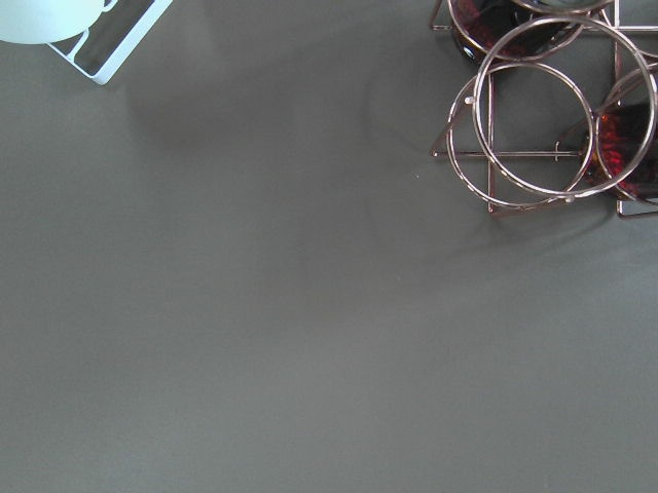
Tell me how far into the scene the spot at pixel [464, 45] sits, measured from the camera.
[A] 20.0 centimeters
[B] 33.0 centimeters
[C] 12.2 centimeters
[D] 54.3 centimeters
[B]
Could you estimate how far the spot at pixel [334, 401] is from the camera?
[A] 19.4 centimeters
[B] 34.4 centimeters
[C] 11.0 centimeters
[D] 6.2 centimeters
[B]
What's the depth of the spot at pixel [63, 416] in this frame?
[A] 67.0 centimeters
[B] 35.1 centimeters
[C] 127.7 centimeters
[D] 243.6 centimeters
[B]
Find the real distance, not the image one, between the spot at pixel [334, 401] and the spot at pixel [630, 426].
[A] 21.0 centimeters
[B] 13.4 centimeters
[A]
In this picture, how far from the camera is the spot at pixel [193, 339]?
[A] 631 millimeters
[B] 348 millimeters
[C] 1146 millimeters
[B]
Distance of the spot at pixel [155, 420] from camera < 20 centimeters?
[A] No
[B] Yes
[A]
